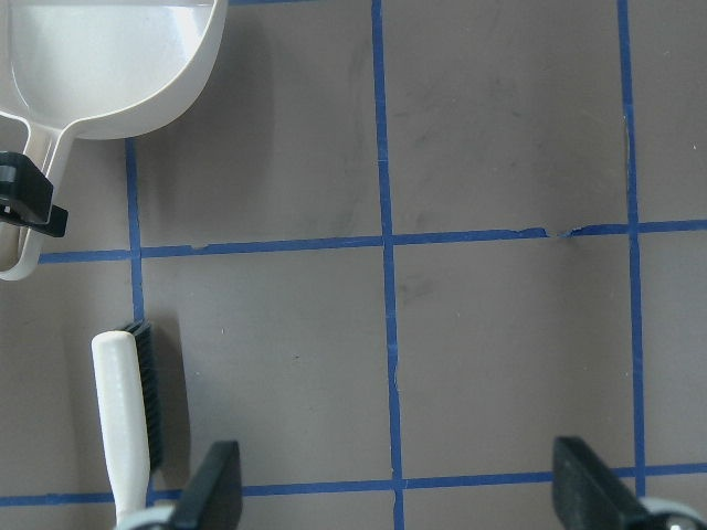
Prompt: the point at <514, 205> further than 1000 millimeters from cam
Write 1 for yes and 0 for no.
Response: 0

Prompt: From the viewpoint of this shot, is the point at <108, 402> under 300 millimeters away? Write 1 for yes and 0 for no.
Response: 0

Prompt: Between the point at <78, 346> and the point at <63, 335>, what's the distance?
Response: ~18 millimeters

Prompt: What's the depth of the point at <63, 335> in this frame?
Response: ~495 millimeters

